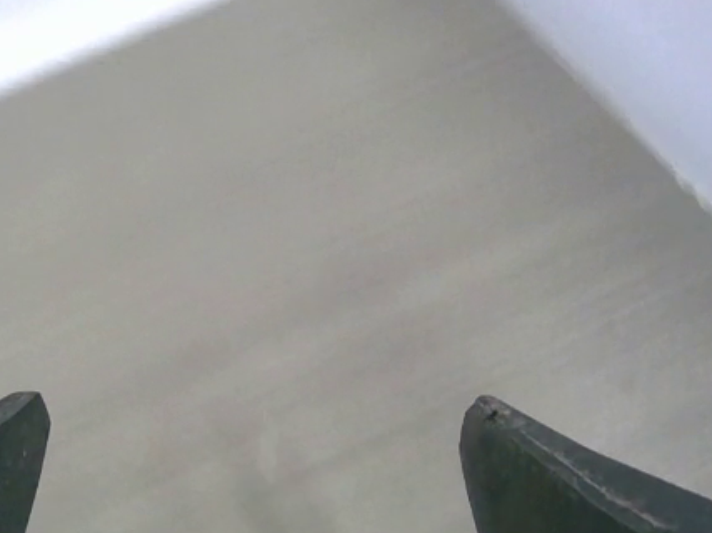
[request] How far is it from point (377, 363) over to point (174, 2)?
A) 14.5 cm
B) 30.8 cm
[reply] B
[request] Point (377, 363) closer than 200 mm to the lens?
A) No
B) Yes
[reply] A
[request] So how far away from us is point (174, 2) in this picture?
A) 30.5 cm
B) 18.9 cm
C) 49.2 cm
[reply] C
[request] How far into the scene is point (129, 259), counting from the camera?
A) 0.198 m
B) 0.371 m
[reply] B
